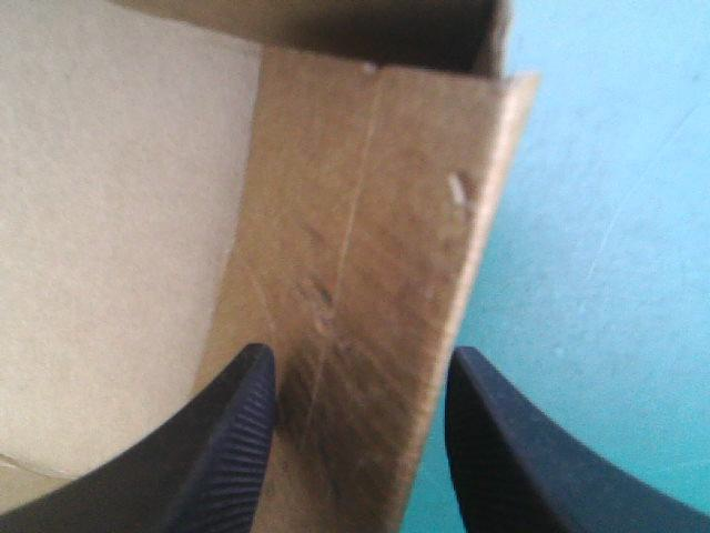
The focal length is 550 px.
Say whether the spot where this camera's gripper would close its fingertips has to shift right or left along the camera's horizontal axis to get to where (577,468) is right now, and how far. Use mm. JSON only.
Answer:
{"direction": "right", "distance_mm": 29}

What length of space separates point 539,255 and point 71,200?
0.535ft

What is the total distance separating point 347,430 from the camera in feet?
0.35

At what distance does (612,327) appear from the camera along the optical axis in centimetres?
18.5

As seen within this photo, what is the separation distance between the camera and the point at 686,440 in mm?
191

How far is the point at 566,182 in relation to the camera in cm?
17.6

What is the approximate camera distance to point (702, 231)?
0.577ft

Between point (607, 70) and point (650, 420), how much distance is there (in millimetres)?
119

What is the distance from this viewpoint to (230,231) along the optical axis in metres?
0.19

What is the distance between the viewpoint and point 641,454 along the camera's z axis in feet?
0.64

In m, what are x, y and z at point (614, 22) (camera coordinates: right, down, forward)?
(0.077, -0.065, 0.164)

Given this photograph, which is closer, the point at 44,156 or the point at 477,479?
the point at 477,479

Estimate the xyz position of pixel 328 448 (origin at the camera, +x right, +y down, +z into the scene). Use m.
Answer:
(-0.005, 0.043, 0.113)

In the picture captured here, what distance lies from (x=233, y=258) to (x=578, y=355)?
0.402 feet

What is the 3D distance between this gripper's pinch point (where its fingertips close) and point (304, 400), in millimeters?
13

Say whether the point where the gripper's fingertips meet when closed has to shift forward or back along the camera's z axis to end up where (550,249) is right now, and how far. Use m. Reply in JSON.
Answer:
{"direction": "forward", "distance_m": 0.059}

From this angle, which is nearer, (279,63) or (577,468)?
(577,468)

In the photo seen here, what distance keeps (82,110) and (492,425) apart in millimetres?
170

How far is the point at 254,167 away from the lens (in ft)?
0.58

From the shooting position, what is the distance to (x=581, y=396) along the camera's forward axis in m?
0.19

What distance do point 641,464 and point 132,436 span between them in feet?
0.61

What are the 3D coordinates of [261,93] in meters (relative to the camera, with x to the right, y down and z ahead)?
(-0.030, -0.047, 0.177)

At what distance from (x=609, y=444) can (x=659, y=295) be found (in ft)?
0.18

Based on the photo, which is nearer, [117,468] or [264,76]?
[117,468]

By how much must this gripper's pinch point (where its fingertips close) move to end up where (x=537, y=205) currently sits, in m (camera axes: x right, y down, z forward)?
(0.058, -0.043, 0.057)
